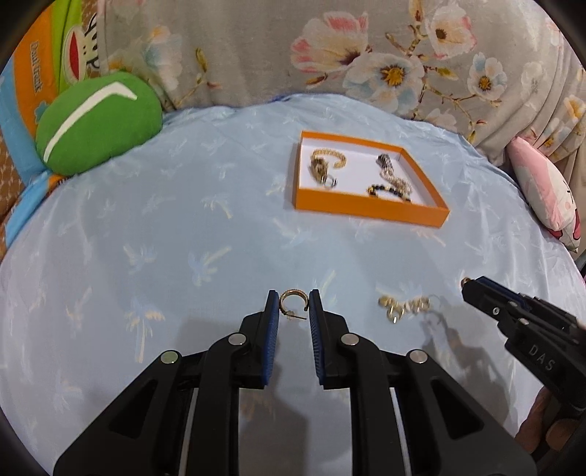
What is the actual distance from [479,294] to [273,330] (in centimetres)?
15.0

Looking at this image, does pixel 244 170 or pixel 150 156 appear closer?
pixel 244 170

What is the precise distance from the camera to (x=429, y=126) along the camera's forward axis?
521 mm

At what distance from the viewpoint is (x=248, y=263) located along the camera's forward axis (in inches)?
7.99

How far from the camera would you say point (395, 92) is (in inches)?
18.22

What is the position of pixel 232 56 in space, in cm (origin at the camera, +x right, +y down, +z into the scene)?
(-14.3, -42.8, 39.2)

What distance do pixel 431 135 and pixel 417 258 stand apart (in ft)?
1.502

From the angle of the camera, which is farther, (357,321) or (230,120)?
(230,120)

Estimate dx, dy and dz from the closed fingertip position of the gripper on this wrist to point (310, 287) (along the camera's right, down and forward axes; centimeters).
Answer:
(1.6, 0.8, 5.9)

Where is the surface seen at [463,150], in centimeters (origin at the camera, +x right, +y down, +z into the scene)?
(53.1, -27.3, 51.5)

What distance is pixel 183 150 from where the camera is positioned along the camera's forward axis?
36.2 centimetres

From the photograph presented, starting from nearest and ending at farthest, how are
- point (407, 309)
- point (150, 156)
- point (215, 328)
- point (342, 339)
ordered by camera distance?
point (342, 339) → point (215, 328) → point (407, 309) → point (150, 156)

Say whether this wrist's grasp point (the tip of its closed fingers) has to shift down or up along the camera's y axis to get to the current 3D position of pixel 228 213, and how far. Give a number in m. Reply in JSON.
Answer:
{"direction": "up", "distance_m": 0.062}

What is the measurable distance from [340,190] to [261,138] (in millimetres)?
199

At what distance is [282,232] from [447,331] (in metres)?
0.195

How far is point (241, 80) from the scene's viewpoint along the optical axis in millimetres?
451

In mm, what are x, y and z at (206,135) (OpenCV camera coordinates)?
(-171, -202, 389)

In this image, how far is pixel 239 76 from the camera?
17.31 inches

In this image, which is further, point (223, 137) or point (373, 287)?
point (223, 137)

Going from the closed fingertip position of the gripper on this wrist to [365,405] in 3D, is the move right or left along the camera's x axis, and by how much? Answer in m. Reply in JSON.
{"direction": "right", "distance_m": 0.020}

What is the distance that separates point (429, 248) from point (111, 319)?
1.133 ft

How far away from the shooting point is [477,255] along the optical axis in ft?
0.765

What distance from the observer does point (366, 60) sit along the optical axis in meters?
0.402

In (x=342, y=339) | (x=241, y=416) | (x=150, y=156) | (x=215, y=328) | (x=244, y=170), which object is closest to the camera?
(x=342, y=339)

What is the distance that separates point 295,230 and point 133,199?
23.4cm

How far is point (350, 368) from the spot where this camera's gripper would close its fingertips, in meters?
0.067

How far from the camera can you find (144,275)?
17.8 cm
